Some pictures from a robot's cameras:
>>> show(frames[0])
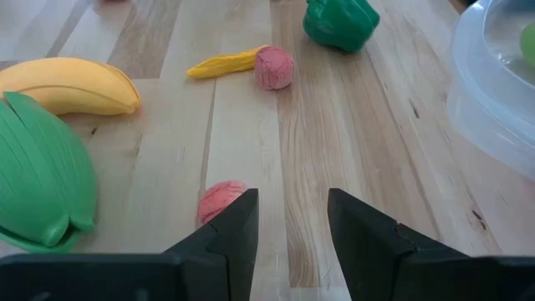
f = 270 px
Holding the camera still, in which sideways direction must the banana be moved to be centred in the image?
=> right
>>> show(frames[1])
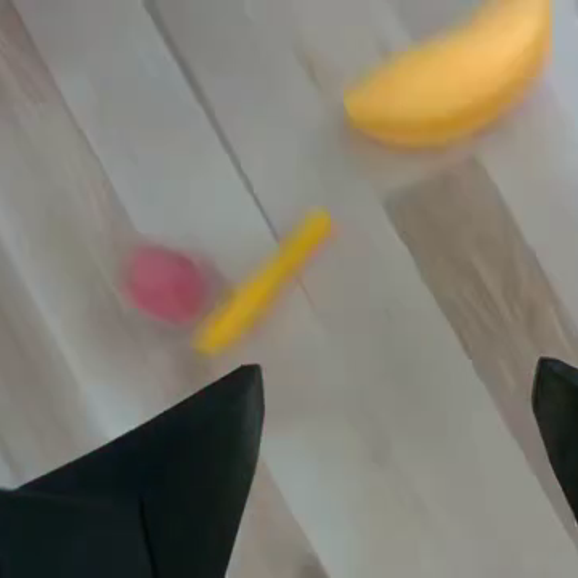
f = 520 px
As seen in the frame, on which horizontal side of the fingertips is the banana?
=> right
